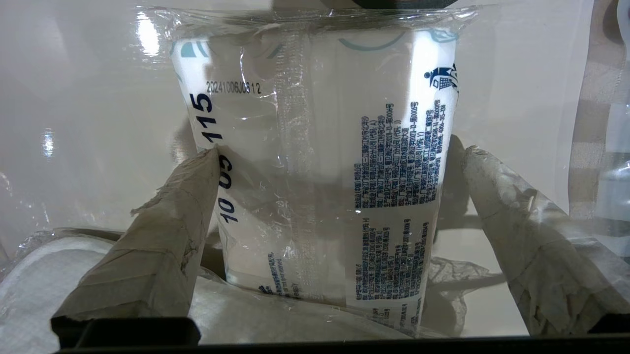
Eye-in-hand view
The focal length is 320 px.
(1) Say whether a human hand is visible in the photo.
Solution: No, none is visible
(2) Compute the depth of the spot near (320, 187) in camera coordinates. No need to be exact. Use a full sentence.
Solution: The distance from the camera to the spot near (320, 187) comes out to 4 inches.
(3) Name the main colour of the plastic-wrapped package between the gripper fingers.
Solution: The package is mainly white.
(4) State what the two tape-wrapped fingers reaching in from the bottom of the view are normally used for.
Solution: Gripping and picking up objects
